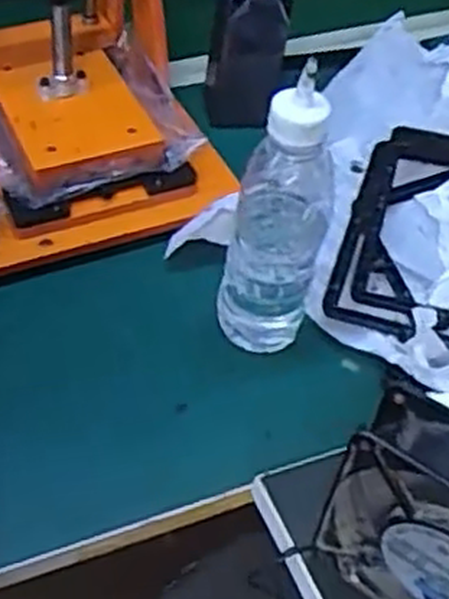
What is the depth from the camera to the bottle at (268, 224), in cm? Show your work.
Edge pixels: (314, 59), (251, 353)
Physical size parallel to the image plane: about 18.8 cm
Size in pixels = sqrt((314 - 251)^2 + (353 - 59)^2) = 301 px
Focal length: about 840 px
Depth = focal length * physical size / size in pixels = 840 * 18.8 / 301 = 52.5 cm
